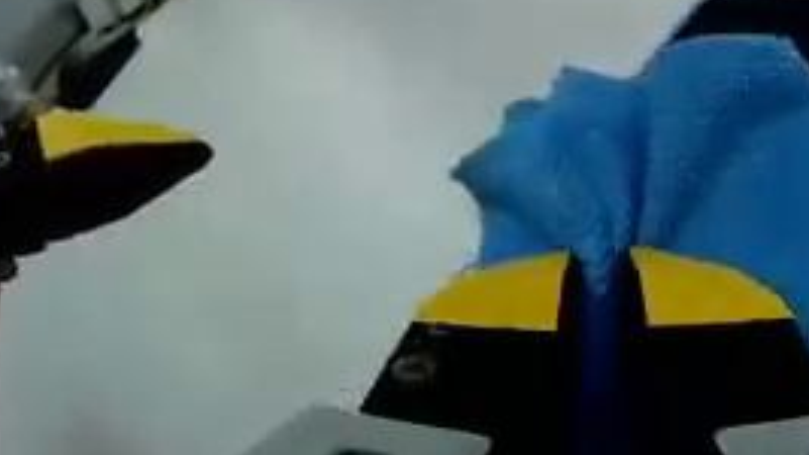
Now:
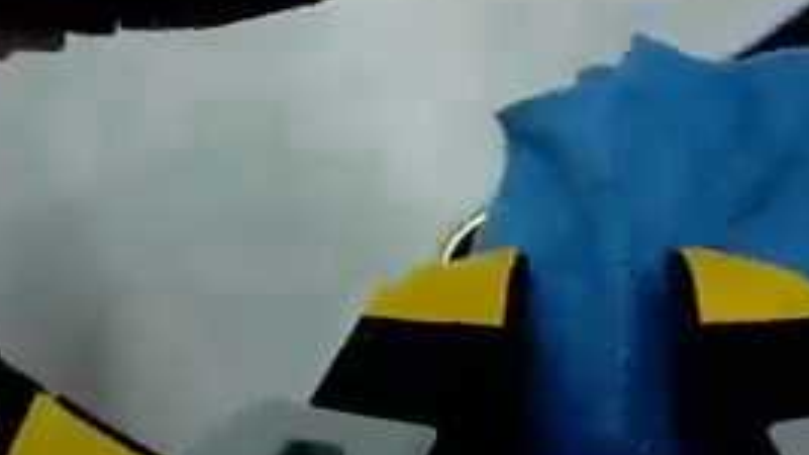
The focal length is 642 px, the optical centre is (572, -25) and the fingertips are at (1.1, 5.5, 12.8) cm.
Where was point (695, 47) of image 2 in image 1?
[616, 68]
